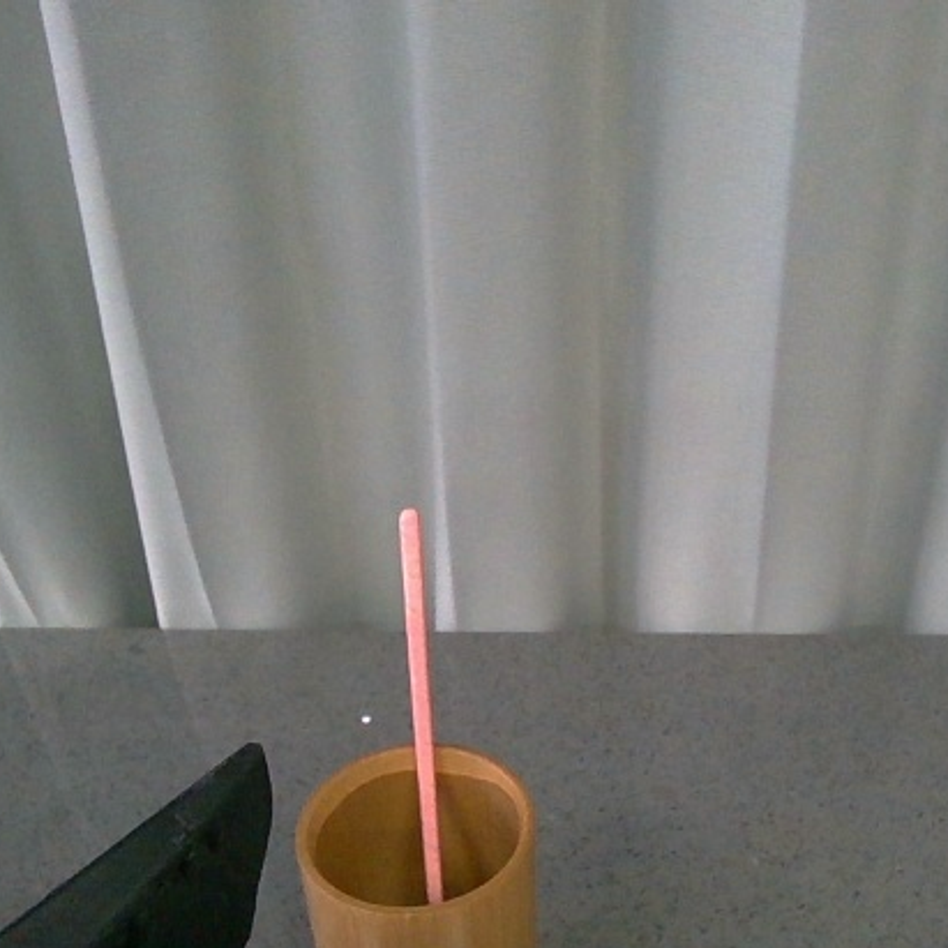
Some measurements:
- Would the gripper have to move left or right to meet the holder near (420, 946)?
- With respect to the fingers, the holder near (420, 946) is located on the left.
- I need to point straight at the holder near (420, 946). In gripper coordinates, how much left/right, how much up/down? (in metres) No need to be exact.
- The in-plane displacement from the gripper axis to the holder near (420, 946) amounts to 0.05 m to the left and 0.18 m down.
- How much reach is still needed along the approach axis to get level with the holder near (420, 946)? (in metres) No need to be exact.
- Counting only the direction the gripper points, the holder near (420, 946) is ahead of the jaw tips by 0.11 m.
